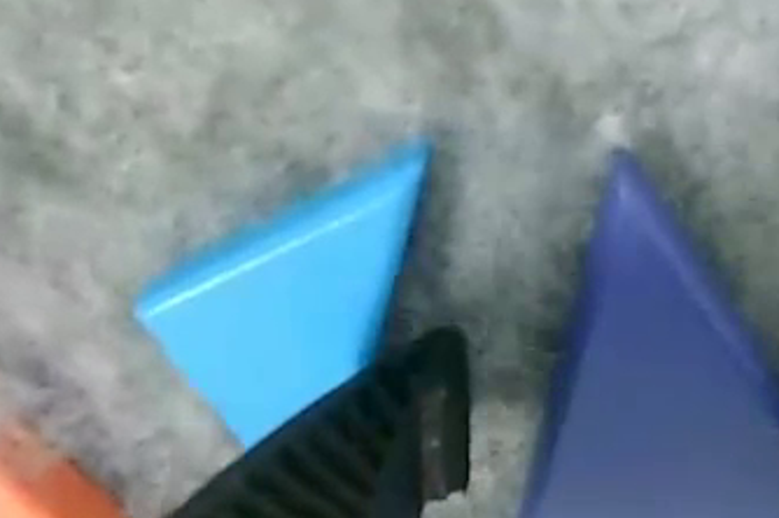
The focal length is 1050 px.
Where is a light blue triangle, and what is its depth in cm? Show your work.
Position in the image: (295, 297)
Opposite edges: (186, 374), (419, 215)
Apparent span = sqrt((419 - 186)^2 + (374 - 215)^2) = 282 px
Real span ≈ 3.0 cm
Depth = focal length * real span / apparent span = 1050 * 3.0 / 282 = 11.2 cm
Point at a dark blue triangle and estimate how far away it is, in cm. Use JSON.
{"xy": [654, 367], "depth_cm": 11.0}
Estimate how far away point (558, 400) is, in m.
0.115
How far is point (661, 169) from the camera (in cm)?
10.8
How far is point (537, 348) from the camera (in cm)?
11.8
